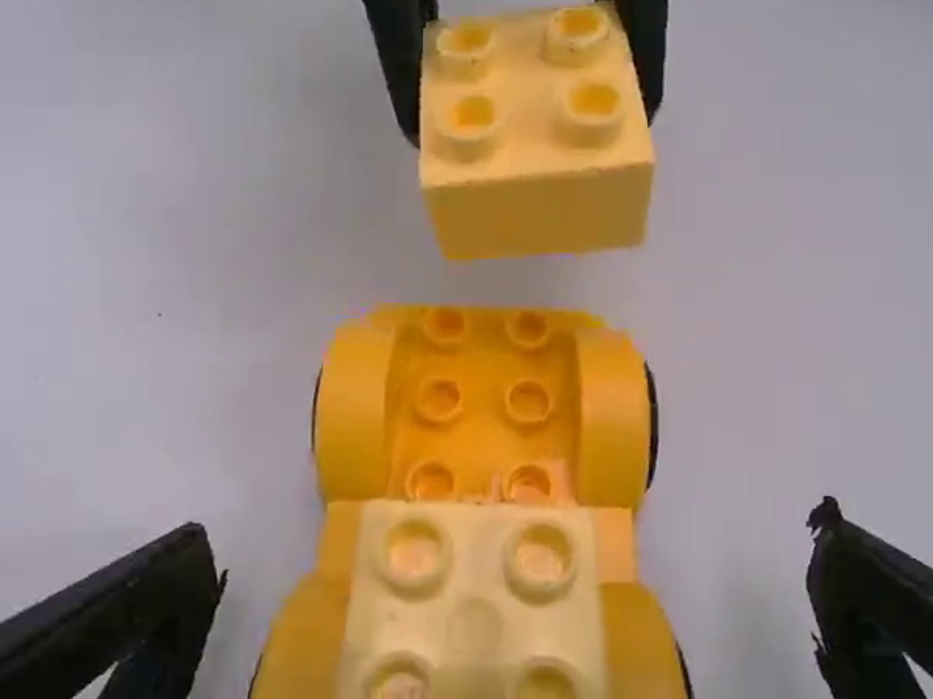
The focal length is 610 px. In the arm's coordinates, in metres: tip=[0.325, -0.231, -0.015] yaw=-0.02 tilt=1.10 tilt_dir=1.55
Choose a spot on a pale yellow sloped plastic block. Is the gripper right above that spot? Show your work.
Pale yellow sloped plastic block: at (475, 604)
Going straight down, the gripper lands at: (514, 554)
Offset right in the picture ≈ -0.005 m
Offset up in the picture ≈ -0.011 m
Picture right, in the arm's axes = (cos(yaw), sin(yaw)) = (cos(-0.02), sin(-0.02)) = (1.000, -0.020)
Picture up, in the arm's axes = (-sin(yaw), cos(yaw)) = (0.020, 1.000)
Move = offset right · picture right + offset up · picture up = -0.005 · (1.000, -0.020) + (-0.011) · (0.020, 1.000) = (-0.005, -0.011) m
Target = tip + move = (0.325, -0.231) + (-0.005, -0.011) = (0.320, -0.242) m
Length of the move = √((-0.005)² + (-0.011)²) = 0.012 m
Lined up (within 0.02 m)? 0.012 < 0.02, so yes
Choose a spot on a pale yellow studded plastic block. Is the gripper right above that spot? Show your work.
Pale yellow studded plastic block: at (537, 147)
Going straight down, the gripper lands at: (514, 554)
Offset right in the picture ≈ 0.004 m
Offset up in the picture ≈ 0.041 m
Picture right, in the arm's axes = (cos(yaw), sin(yaw)) = (cos(-0.02), sin(-0.02)) = (1.000, -0.020)
Picture up, in the arm's axes = (-sin(yaw), cos(yaw)) = (0.020, 1.000)
Move = offset right · picture right + offset up · picture up = 0.004 · (1.000, -0.020) + 0.041 · (0.020, 1.000) = (0.005, 0.041) m
Target = tip + move = (0.325, -0.231) + (0.005, 0.041) = (0.330, -0.190) m
Length of the move = √(0.005² + 0.041²) = 0.041 m
Lined up (within 0.02 m)? 0.041 ≥ 0.02, so no
